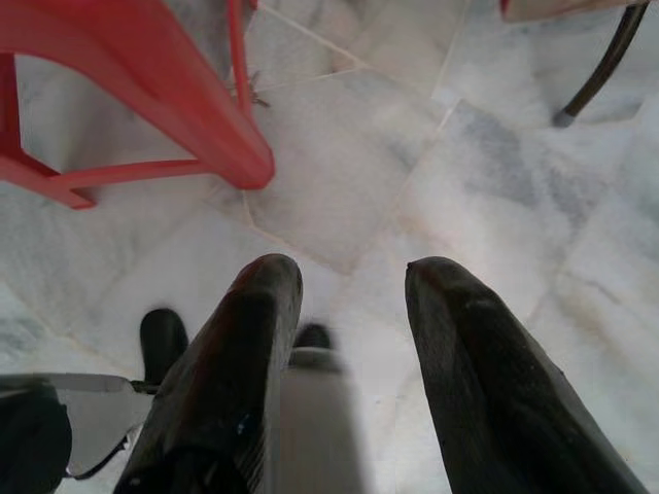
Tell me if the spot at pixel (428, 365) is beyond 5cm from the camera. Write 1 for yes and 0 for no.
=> 1
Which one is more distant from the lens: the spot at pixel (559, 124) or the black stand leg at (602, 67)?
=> The spot at pixel (559, 124).
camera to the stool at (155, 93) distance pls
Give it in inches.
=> 12.9in.
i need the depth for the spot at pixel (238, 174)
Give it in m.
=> 0.561m.
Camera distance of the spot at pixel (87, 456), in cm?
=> 37.4cm.
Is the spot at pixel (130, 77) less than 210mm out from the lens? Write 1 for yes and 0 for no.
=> 0
